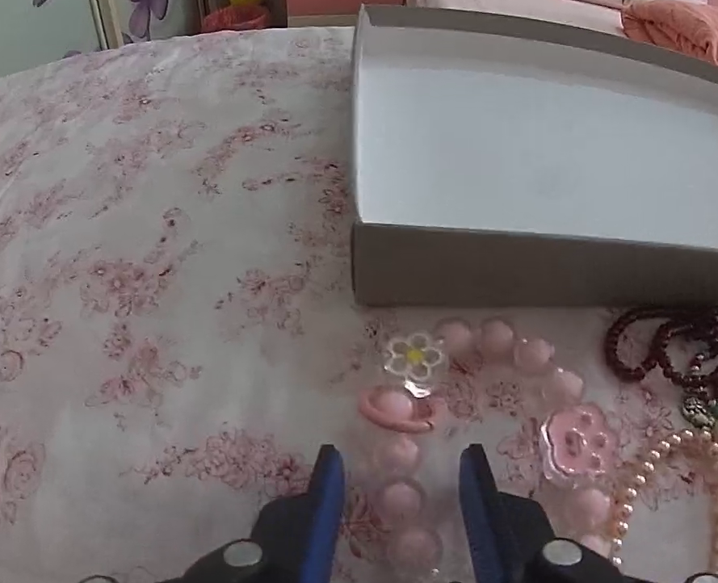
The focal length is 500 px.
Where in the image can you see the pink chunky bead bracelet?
(489,347)

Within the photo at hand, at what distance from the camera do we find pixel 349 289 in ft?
0.54

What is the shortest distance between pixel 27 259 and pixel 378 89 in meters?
0.19

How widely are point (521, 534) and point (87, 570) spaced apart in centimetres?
11.1

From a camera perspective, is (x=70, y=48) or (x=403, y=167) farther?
(x=70, y=48)

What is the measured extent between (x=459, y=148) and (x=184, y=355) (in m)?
0.15

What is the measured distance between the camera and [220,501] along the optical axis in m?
0.12

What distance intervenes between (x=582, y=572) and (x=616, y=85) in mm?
307

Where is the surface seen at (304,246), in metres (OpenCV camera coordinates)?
(-0.020, -0.016, 0.177)

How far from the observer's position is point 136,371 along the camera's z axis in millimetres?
144

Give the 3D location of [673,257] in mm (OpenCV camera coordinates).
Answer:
(98, -13, 134)

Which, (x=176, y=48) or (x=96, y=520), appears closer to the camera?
(x=96, y=520)

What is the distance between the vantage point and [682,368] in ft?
0.47

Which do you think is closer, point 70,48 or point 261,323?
point 261,323

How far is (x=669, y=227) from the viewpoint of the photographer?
0.612 ft

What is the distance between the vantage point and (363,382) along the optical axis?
0.464 ft

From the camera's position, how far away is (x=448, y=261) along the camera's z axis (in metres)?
0.14

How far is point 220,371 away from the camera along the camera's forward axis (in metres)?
0.14
